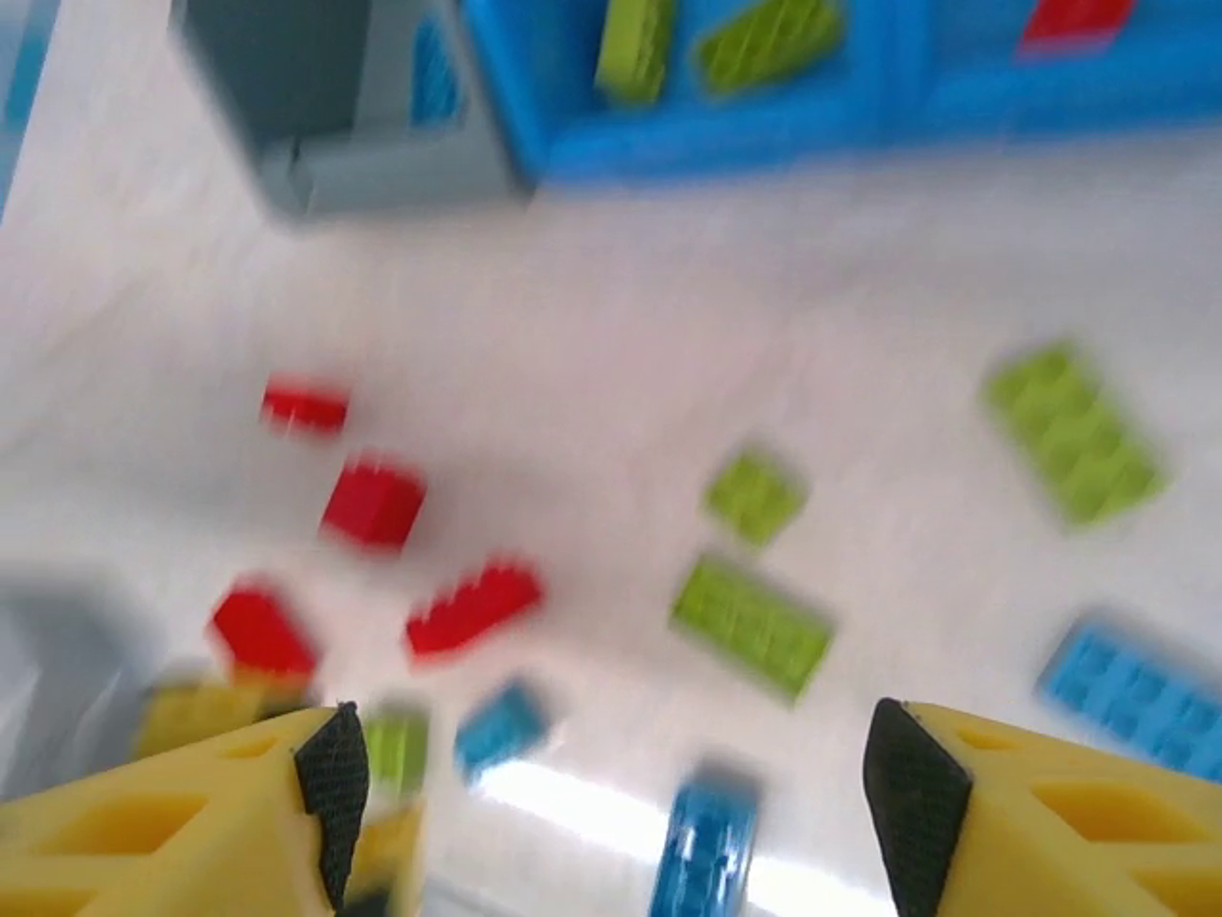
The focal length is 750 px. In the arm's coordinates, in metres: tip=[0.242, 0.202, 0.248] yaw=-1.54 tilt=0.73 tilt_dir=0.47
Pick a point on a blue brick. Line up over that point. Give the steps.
Blue brick: pixel (1135, 692)
Going straight down, the gripper lands at: (814, 644)
Gap right in the image ≈ 0.107 m
Gap up in the image ≈ -0.015 m
Image right, in the arm's axes = (cos(yaw), sin(yaw)) = (cos(-1.54), sin(-1.54)) = (0.031, -1.000)
Image up, in the arm's axes = (-sin(yaw), cos(yaw)) = (1.000, 0.031)
Move = gap right × image right + gap up × image up = 0.107 × (0.031, -1.000) + (-0.015) × (1.000, 0.031) = (-0.012, -0.107) m
Target = tip + move = (0.242, 0.202) + (-0.012, -0.107) = (0.230, 0.095) m
Length of the move = √((-0.012)² + (-0.107)²) = 0.108 m
Lined up already (within 0.02 m)? 0.108 ≥ 0.02, so no
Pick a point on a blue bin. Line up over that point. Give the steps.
Blue bin: pixel (537, 46)
Going straight down, the gripper lands at: (814, 644)
Gap right in the image ≈ -0.093 m
Gap up in the image ≈ 0.252 m
Image right, in the arm's axes = (cos(yaw), sin(yaw)) = (cos(-1.54), sin(-1.54)) = (0.031, -1.000)
Image up, in the arm's axes = (-sin(yaw), cos(yaw)) = (1.000, 0.031)
Move = gap right × image right + gap up × image up = -0.093 × (0.031, -1.000) + 0.252 × (1.000, 0.031) = (0.249, 0.101) m
Target = tip + move = (0.242, 0.202) + (0.249, 0.101) = (0.491, 0.303) m
Length of the move = √(0.249² + 0.101²) = 0.269 m
Lined up already (within 0.02 m)? 0.269 ≥ 0.02, so no
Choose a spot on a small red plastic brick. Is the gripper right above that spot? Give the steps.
Small red plastic brick: pixel (375, 501)
Going straight down, the gripper lands at: (814, 644)
Gap right in the image ≈ -0.204 m
Gap up in the image ≈ 0.067 m
Image right, in the arm's axes = (cos(yaw), sin(yaw)) = (cos(-1.54), sin(-1.54)) = (0.031, -1.000)
Image up, in the arm's axes = (-sin(yaw), cos(yaw)) = (1.000, 0.031)
Move = gap right × image right + gap up × image up = -0.204 × (0.031, -1.000) + 0.067 × (1.000, 0.031) = (0.061, 0.206) m
Target = tip + move = (0.242, 0.202) + (0.061, 0.206) = (0.303, 0.408) m
Length of the move = √(0.061² + 0.206²) = 0.215 m
Lined up (within 0.02 m)? 0.215 ≥ 0.02, so no
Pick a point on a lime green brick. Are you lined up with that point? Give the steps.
Lime green brick: pixel (1096, 467)
Going straight down, the gripper lands at: (814, 644)
Gap right in the image ≈ 0.103 m
Gap up in the image ≈ 0.063 m
Image right, in the arm's axes = (cos(yaw), sin(yaw)) = (cos(-1.54), sin(-1.54)) = (0.031, -1.000)
Image up, in the arm's axes = (-sin(yaw), cos(yaw)) = (1.000, 0.031)
Move = gap right × image right + gap up × image up = 0.103 × (0.031, -1.000) + 0.063 × (1.000, 0.031) = (0.066, -0.101) m
Target = tip + move = (0.242, 0.202) + (0.066, -0.101) = (0.308, 0.101) m
Length of the move = √(0.066² + (-0.101)²) = 0.121 m
Lined up (within 0.02 m)? 0.121 ≥ 0.02, so no
